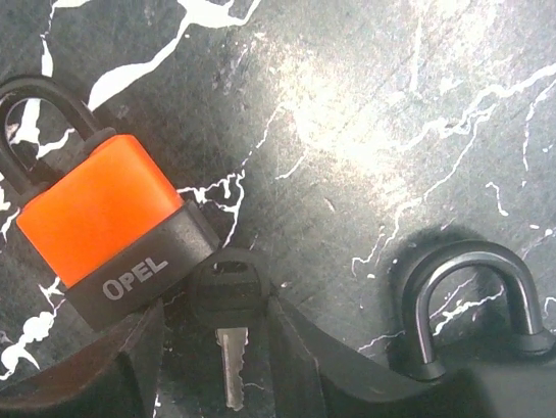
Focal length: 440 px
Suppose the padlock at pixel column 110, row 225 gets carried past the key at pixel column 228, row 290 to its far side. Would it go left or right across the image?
right
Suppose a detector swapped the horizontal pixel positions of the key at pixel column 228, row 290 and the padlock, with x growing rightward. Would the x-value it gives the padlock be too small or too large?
too large
